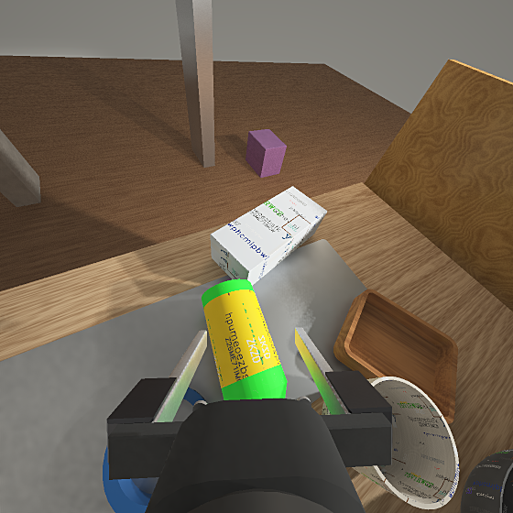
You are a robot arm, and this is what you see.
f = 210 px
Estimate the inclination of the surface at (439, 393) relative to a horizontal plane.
90°
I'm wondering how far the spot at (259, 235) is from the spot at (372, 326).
22 centimetres
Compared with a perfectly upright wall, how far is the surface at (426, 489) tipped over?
1°
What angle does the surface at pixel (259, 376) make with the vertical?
86°
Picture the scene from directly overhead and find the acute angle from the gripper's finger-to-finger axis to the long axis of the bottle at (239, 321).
72°
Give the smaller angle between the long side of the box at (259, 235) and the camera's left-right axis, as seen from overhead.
45°
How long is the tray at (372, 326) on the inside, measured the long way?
13 centimetres
